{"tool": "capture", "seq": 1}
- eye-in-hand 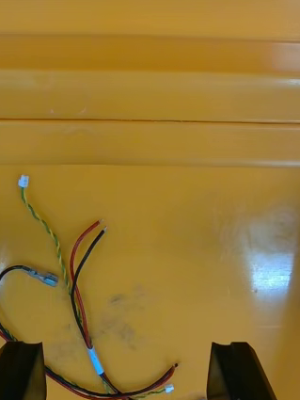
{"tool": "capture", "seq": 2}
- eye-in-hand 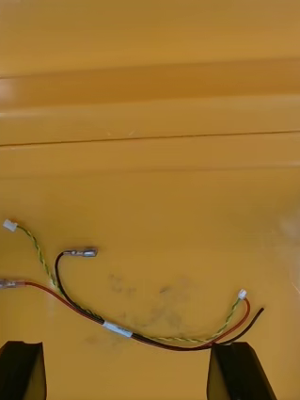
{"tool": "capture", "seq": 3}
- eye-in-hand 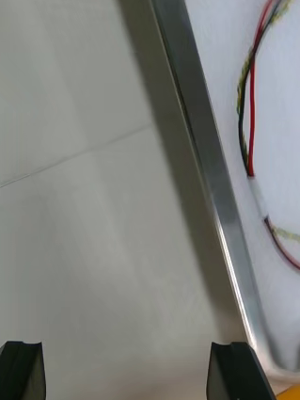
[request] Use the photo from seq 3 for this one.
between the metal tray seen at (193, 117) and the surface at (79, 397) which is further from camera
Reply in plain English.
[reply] Ranking the metal tray seen at (193, 117) and the surface at (79, 397) by depth, the farther comes out as the surface at (79, 397).
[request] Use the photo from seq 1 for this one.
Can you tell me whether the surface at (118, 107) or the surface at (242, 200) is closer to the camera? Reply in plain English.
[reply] In the depth comparison of the surface at (118, 107) and the surface at (242, 200), the closer one is the surface at (118, 107).
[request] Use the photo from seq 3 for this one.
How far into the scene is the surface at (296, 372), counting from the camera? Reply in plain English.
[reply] The estimated depth of the surface at (296, 372) from the camera is 26.6 cm.
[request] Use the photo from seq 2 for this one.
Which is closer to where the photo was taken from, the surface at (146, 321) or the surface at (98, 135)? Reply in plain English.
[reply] From the camera's viewpoint, the closer of the surface at (146, 321) and the surface at (98, 135) is the surface at (98, 135).
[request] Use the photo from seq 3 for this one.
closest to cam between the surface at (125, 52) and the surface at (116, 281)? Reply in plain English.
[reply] In the comparison between the surface at (125, 52) and the surface at (116, 281), the closer to the camera is the surface at (125, 52).
